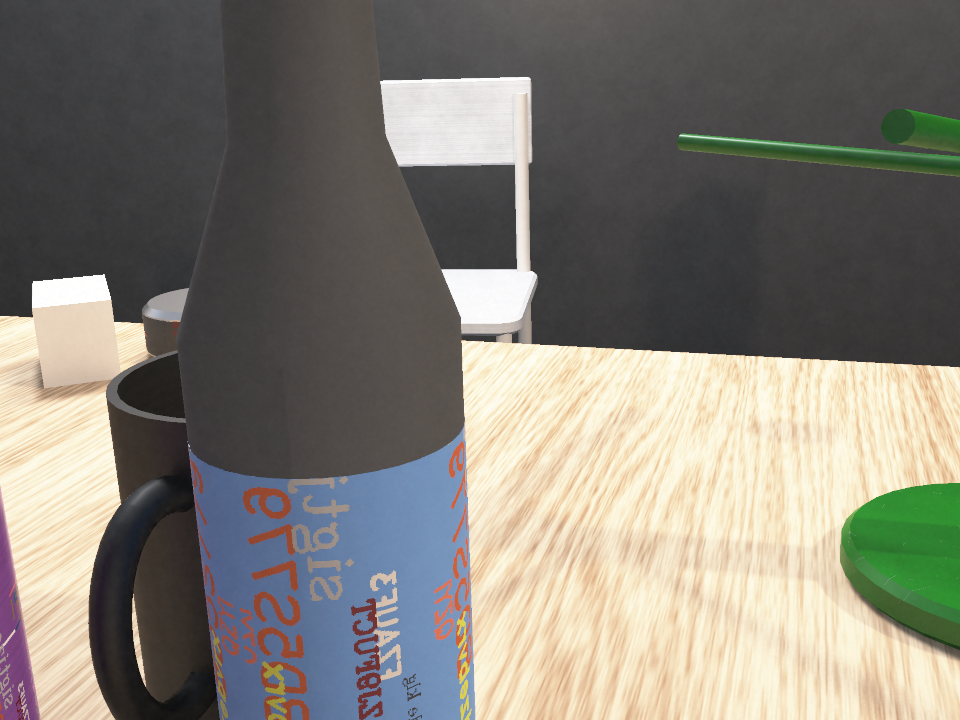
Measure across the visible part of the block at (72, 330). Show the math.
Physical size ≈ 4.5 cm
Opposite edges: (36, 335), (114, 325)
Size in the image = √((114 - 36)² + (335 - 325)²) = 79 px
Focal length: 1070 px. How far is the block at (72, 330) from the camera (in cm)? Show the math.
Distance from the camera = focal length · physical size / size in the image = 1070 · 4.5 / 79 = 60.9 cm
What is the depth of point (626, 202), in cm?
286.7
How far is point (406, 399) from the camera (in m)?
0.211
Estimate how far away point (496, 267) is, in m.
2.966
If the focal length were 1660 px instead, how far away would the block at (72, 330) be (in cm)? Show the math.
Distance from the camera = focal length · physical size / size in the image = 1660 · 4.5 / 79 = 94.6 cm
